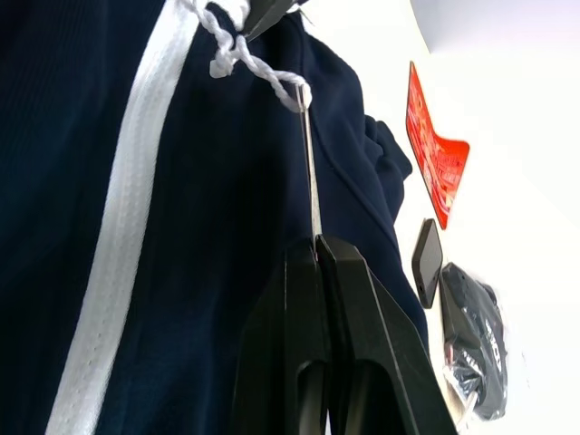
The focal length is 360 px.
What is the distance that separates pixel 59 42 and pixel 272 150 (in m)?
0.07

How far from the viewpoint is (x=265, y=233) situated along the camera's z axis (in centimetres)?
12.1

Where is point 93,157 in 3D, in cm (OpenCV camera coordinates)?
(-4.9, -1.5, 9.2)

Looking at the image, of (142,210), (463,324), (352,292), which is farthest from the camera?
(463,324)

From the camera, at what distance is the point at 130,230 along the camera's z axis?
9.4 cm

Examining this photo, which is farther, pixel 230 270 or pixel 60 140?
pixel 230 270

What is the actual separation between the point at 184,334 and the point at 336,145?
0.14 metres

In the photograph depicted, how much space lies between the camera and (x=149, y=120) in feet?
0.34

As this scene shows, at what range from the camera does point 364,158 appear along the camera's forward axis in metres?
0.21

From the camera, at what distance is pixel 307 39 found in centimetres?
17.7

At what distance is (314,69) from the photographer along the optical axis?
19.3cm

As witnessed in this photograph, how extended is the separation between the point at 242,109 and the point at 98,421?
0.335 ft

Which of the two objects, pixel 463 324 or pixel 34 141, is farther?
pixel 463 324

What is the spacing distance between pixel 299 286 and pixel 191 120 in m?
0.07

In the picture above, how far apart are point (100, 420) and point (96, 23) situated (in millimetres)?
95

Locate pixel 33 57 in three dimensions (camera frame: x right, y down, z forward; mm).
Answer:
(-55, -35, 78)

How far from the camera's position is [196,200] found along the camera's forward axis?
0.11 meters

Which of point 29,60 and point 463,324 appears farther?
point 463,324

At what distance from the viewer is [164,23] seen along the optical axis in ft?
0.36

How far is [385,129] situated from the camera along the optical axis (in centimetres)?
32.5

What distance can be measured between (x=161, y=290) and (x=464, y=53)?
793 mm

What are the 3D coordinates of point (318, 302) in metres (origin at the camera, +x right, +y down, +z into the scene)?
(0.006, 0.016, 0.067)

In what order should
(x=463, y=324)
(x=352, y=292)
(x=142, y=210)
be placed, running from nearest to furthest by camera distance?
(x=352, y=292)
(x=142, y=210)
(x=463, y=324)
